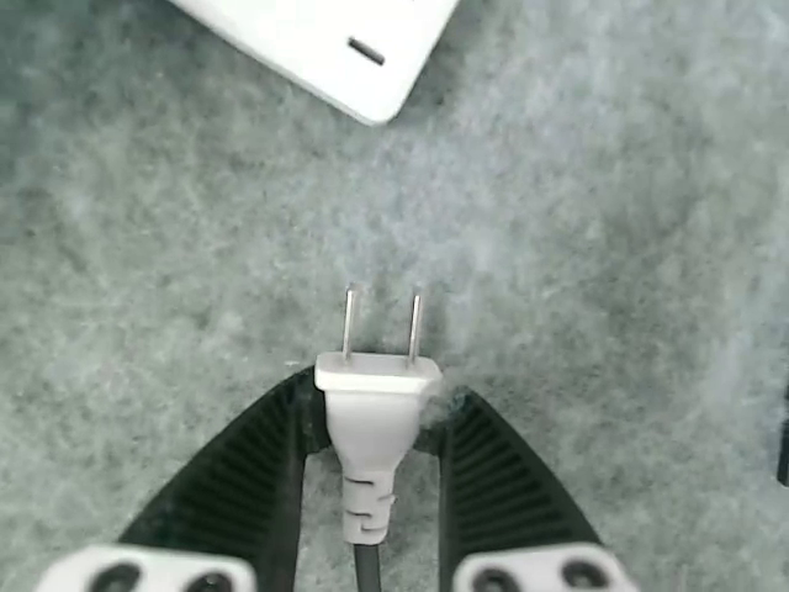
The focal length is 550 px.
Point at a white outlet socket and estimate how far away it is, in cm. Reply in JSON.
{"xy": [358, 52], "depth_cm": 9.2}
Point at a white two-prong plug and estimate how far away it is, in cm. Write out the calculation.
Pixel: (376, 391)
Endpoints: (325, 397), (418, 430)
Apparent size = sqrt((418 - 325)^2 + (430 - 397)^2) = 99 px
True size ≈ 1.9 cm
Distance = focal length * true size / apparent size = 550 * 1.9 / 99 = 10.6 cm
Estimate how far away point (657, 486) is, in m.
0.14
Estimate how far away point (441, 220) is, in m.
0.12
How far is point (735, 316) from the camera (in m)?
0.13
